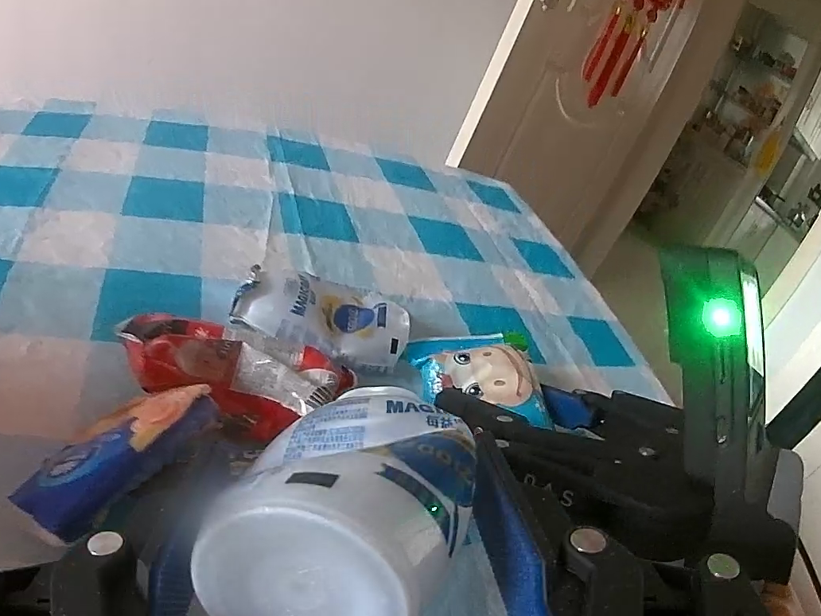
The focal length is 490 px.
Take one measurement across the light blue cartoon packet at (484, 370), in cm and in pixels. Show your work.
True size ≈ 7.5 cm
Endpoints: (404, 353), (539, 383)
Size in the image = √((539 - 404)² + (383 - 353)²) = 138 px
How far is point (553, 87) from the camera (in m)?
1.081
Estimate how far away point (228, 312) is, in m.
0.259
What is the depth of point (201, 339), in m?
0.197
